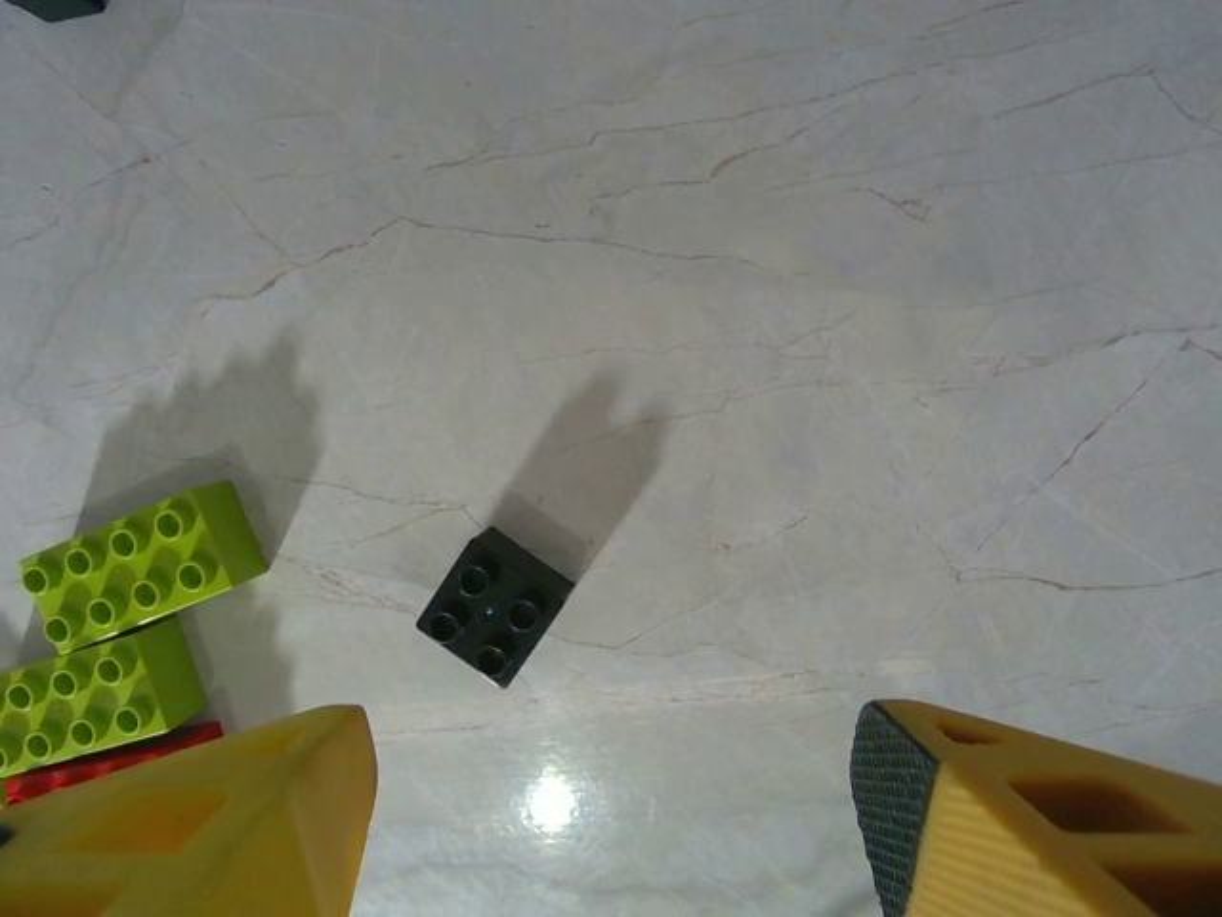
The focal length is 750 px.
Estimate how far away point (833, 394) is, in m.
0.21
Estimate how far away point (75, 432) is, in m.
0.24
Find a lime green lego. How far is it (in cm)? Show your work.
Location: (163, 558)
Opposite edges: (38, 610), (249, 523)
Span in the image = sqrt((249 - 38)^2 + (610 - 523)^2) = 228 px
Real span: about 6.8 cm
Distance = focal length * real span / span in the image = 750 * 6.8 / 228 = 22.4 cm
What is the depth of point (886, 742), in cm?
8.3
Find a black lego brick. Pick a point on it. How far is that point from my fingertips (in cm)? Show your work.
Where the fingertips would meet: pixel (614, 744), depth: about 9.3 cm
Black lego brick: pixel (499, 600), depth: about 20.7 cm
Ahead = object depth - fingertip depth = 20.7 - 9.3 = 11.4 cm
Right of the fingertips: about -3.0 cm
Down from the fingertips: about 0.3 cm
Distance = sqrt(ahead^2 + right^2 + down^2) = sqrt(11.4^2 + (-3.0)^2 + 0.3^2) = 11.8 cm
